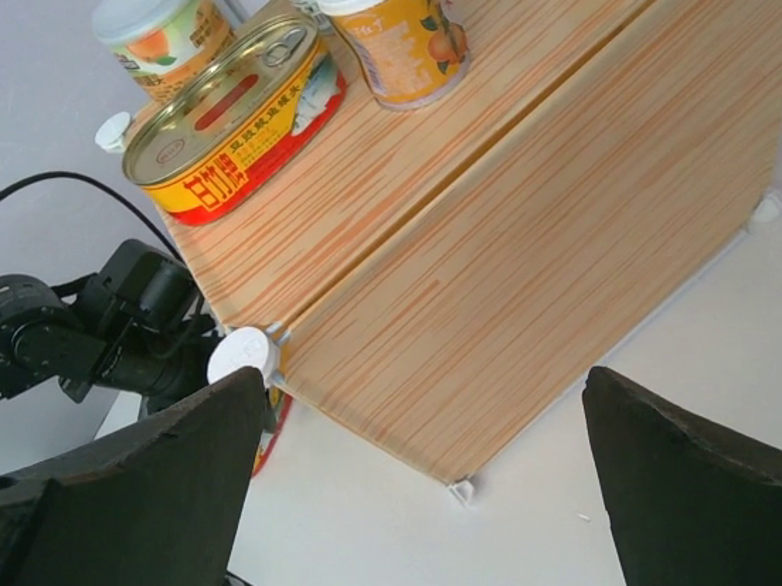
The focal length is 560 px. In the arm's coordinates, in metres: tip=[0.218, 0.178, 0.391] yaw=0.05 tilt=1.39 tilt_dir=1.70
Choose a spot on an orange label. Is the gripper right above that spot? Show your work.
Orange label: pixel (407, 44)
Spot straight below the gripper: (601, 528)
Gap right in the image ≈ -0.028 m
Gap up in the image ≈ 0.206 m
Image right, in the arm's axes = (cos(yaw), sin(yaw)) = (cos(0.05), sin(0.05)) = (0.999, 0.050)
Image up, in the arm's axes = (-sin(yaw), cos(yaw)) = (-0.050, 0.999)
Move = gap right * image right + gap up * image up = -0.028 * (0.999, 0.050) + 0.206 * (-0.050, 0.999) = (-0.038, 0.204) m
Target = tip + move = (0.218, 0.178) + (-0.038, 0.204) = (0.180, 0.382) m
Distance to move = sqrt((-0.038)^2 + 0.204^2) = 0.208 m
Lined up (within 0.02 m)? 0.208 >= 0.02, so no
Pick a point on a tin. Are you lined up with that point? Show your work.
Tin: pixel (247, 115)
Spot straight below the gripper: (601, 528)
Gap right in the image ≈ -0.125 m
Gap up in the image ≈ 0.189 m
Image right, in the arm's axes = (cos(yaw), sin(yaw)) = (cos(0.05), sin(0.05)) = (0.999, 0.050)
Image up, in the arm's axes = (-sin(yaw), cos(yaw)) = (-0.050, 0.999)
Move = gap right * image right + gap up * image up = -0.125 * (0.999, 0.050) + 0.189 * (-0.050, 0.999) = (-0.134, 0.183) m
Target = tip + move = (0.218, 0.178) + (-0.134, 0.183) = (0.084, 0.361) m
Distance to move = sqrt((-0.134)^2 + 0.183^2) = 0.227 m
Lined up (within 0.02 m)? 0.227 >= 0.02, so no
